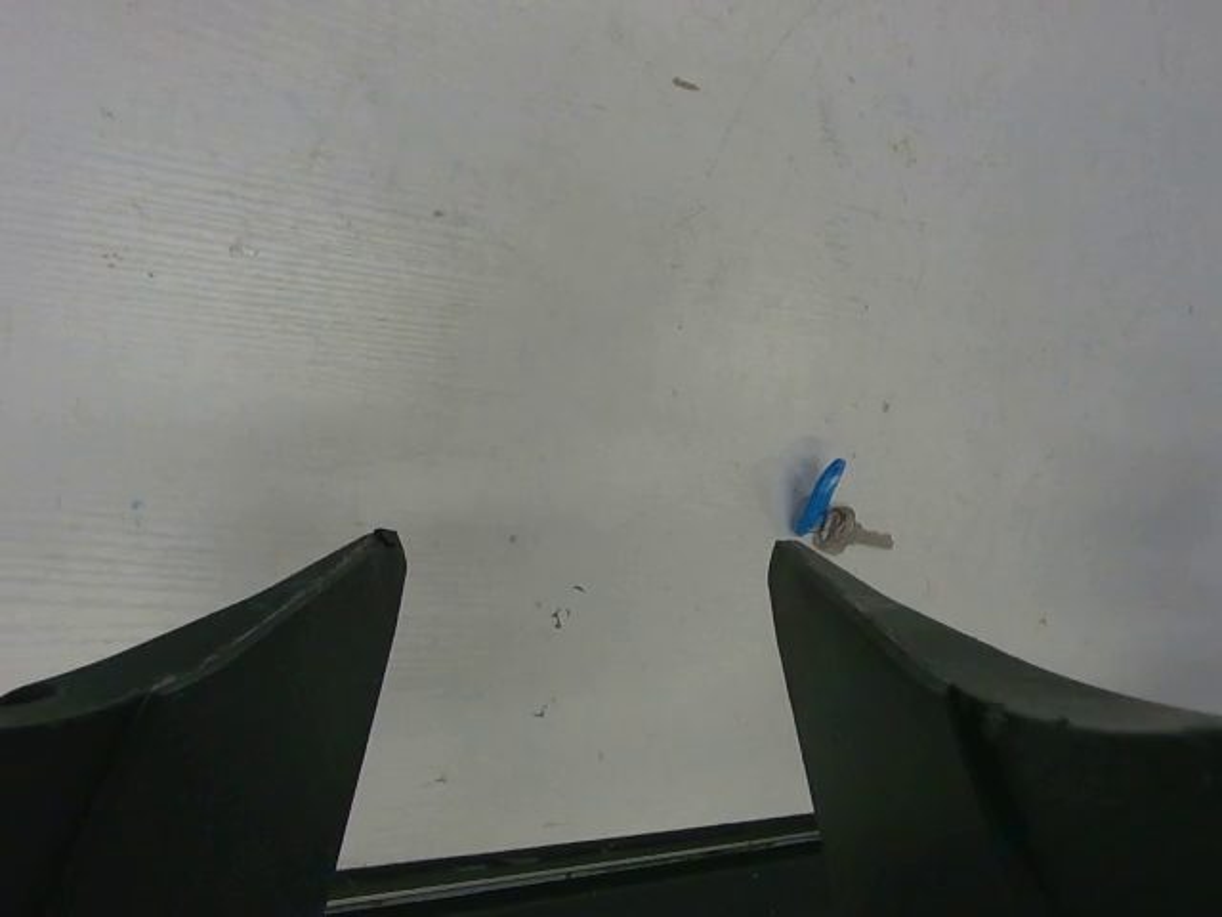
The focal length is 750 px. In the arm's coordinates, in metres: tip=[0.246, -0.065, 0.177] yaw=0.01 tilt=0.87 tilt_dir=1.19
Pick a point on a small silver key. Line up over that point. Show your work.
Small silver key: at (842, 530)
Going straight down, the gripper lands at: (430, 469)
Gap right in the image: about 0.207 m
Gap up in the image: about -0.039 m
Image right, in the arm's axes = (cos(yaw), sin(yaw)) = (cos(0.01), sin(0.01)) = (1.000, 0.010)
Image up, in the arm's axes = (-sin(yaw), cos(yaw)) = (-0.010, 1.000)
Move = gap right * image right + gap up * image up = 0.207 * (1.000, 0.010) + (-0.039) * (-0.010, 1.000) = (0.207, -0.037) m
New position = tip + move = (0.246, -0.065) + (0.207, -0.037) = (0.453, -0.102) m
Length of the move = sqrt(0.207^2 + (-0.037)^2) = 0.210 m
Lined up before the move (within 0.02 m)? 0.210 >= 0.02, so no
